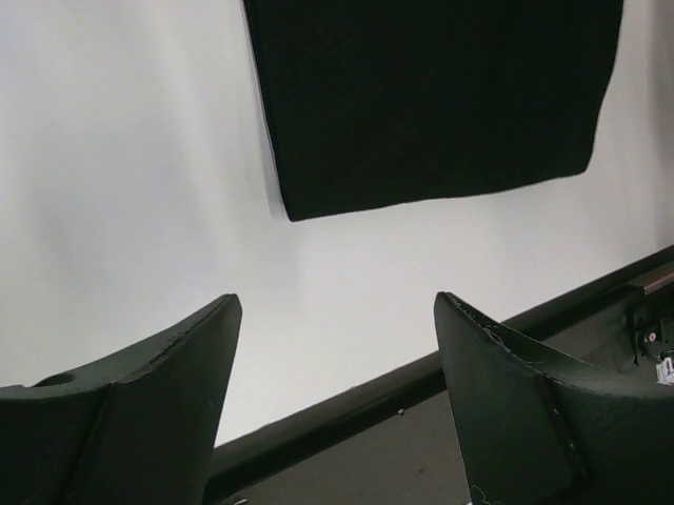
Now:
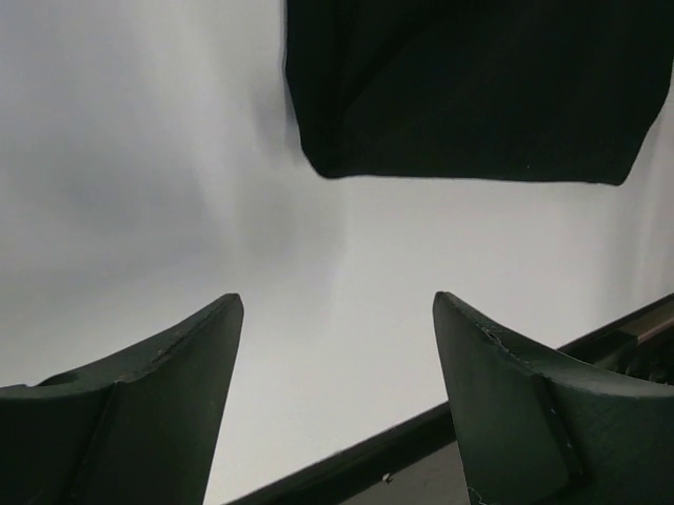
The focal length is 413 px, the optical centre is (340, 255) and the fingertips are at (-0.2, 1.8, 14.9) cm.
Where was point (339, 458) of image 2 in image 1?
[355, 392]
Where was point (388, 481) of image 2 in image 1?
[402, 414]
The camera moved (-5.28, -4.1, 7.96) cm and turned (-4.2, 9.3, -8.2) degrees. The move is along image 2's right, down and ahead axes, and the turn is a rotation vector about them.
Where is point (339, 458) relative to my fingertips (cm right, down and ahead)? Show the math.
Match in image 1: (355, 392)
Lens distortion: small
With the camera's turn undone = (355, 392) rotated by (4.2, -9.3, 8.2) degrees = (271, 356)
Shift in y = 356 - 458 = -102 px
Pixels from centre = 356 - 255 = 101 px
Depth = (focal length × move down - pixels from centre × move ahead) / shift = (413 × (-4.1) - 101 × 7.96) / (-102) = (-1693.3 - 803.96) / (-102) = -2497.26 / (-102) = 24.5 cm
Right of the camera = (x - centre x) × depth / focal length = (339 - 340) × 24.5 / 413 = -0.1 cm
Down from the camera = (y - centre y) × depth / focal length = (458 - 255) × 24.5 / 413 = 12.0 cm
From the fingertips = (right, down, depth) - fingertips = (-0.1, 12.0, 24.5) - (-0.2, 1.8, 14.9) = (0.1, 10.2, 9.6) cm
If I closed now, would that point be between the fingertips? no
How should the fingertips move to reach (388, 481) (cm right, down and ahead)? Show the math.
Match in image 1: (402, 414)
Lens distortion: small
With the camera's turn undone = (402, 414) rotated by (4.2, -9.3, 8.2) degrees = (314, 381)
Shift in y = 381 - 481 = -100 px
Pixels from centre = 381 - 255 = 126 px
Depth = (focal length × move down - pixels from centre × move ahead) / shift = (413 × (-4.1) - 126 × 7.96) / (-100) = (-1693.3 - 1002.96) / (-100) = -2696.26 / (-100) = 27.0 cm
Right of the camera ≈ 3.1 cm
Down from the camera ≈ 15.0 cm
From the fingertips = (right, down, depth) - fingertips = (3.1, 15.0, 27.0) - (-0.2, 1.8, 14.9) = (3.3, 13.2, 12.1) cm
If I closed now, would that point be between the fingertips? no
